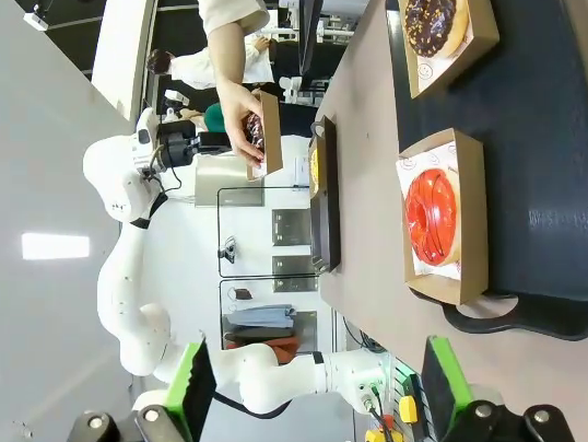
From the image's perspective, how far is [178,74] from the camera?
238.7 centimetres

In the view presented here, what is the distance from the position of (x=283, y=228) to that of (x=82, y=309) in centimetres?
225.0

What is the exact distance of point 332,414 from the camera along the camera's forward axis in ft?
13.265

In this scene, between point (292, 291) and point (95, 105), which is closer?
point (95, 105)

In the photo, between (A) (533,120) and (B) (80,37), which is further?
(B) (80,37)

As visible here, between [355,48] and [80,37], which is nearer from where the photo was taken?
[355,48]

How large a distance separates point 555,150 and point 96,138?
375.4 centimetres

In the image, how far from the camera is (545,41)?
0.690 ft

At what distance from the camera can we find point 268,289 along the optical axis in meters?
4.222

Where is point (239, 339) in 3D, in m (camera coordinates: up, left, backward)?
(-1.260, 0.585, -4.083)

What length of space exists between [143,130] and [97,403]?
121.10 inches

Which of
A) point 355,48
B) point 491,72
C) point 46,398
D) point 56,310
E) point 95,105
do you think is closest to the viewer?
point 491,72

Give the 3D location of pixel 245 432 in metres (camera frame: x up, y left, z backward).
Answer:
(-2.332, 0.561, -3.948)

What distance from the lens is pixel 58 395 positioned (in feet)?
7.446

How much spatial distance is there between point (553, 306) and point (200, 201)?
167.33 inches

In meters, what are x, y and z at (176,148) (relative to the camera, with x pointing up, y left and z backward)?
(0.140, 0.225, -0.732)

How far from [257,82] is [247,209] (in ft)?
6.602

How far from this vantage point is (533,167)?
9.45 inches

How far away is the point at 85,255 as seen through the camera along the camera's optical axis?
118.94 inches

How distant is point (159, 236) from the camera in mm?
4205

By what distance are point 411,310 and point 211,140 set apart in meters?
0.473

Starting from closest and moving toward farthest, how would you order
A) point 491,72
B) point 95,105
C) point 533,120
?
1. point 533,120
2. point 491,72
3. point 95,105

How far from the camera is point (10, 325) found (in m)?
1.878
